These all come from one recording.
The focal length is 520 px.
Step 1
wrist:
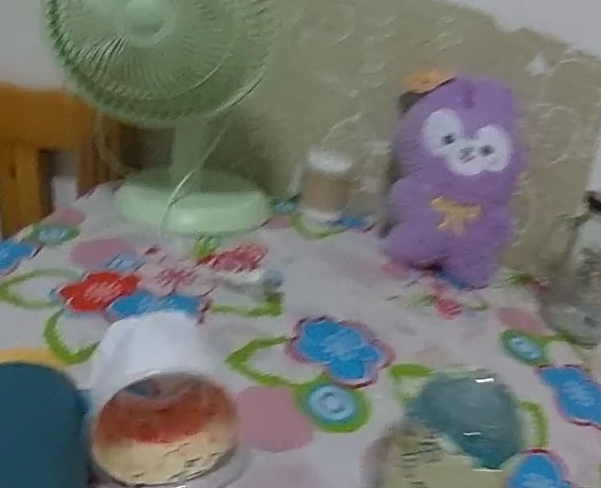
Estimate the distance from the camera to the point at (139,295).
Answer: Around 38.9 centimetres
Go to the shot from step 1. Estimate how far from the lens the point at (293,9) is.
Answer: Around 57.7 centimetres
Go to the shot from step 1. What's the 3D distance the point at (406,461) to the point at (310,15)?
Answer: Around 51.2 centimetres
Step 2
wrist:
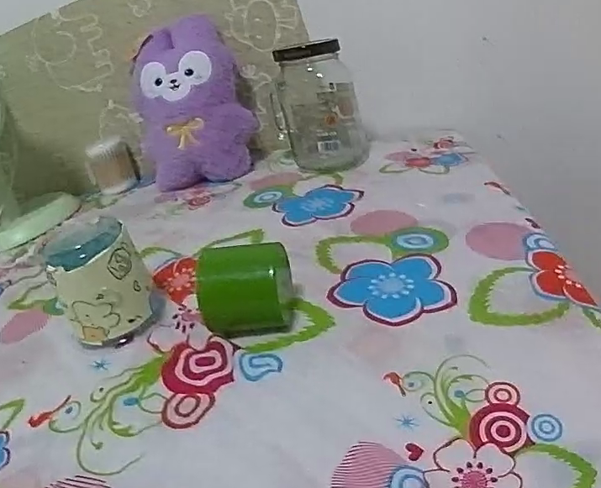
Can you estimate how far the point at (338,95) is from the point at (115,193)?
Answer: Around 34.7 centimetres
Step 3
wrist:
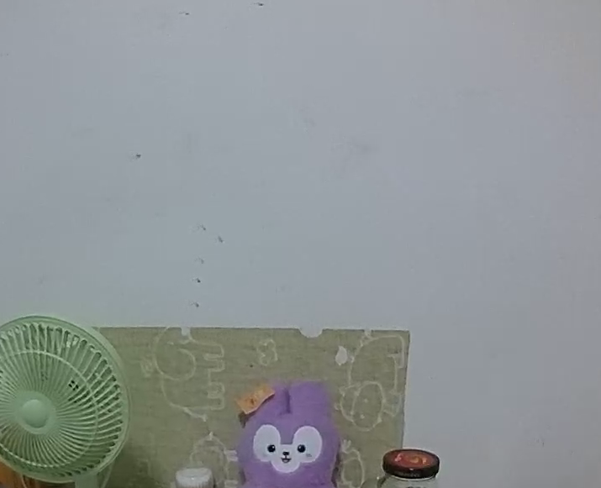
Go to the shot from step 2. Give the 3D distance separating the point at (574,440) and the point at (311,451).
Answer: Around 12.0 centimetres
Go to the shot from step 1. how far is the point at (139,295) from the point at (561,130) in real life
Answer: Around 50.1 centimetres
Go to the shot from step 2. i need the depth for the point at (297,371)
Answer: Around 26.7 centimetres
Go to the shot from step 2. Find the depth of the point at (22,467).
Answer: Around 22.7 centimetres
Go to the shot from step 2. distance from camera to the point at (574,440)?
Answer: Around 19.2 centimetres
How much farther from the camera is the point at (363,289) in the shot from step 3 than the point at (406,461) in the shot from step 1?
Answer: 50.1 centimetres
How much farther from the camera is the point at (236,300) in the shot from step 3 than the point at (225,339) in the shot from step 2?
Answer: 43.1 centimetres
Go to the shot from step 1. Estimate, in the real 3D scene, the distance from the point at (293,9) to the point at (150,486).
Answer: Around 54.0 centimetres
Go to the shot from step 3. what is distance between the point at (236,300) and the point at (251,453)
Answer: Around 21.8 centimetres
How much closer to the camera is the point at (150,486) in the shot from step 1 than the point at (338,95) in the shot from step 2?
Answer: 31.6 centimetres
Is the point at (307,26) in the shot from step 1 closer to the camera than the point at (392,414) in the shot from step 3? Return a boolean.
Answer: True
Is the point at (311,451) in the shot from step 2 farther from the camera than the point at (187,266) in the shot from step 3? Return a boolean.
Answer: False
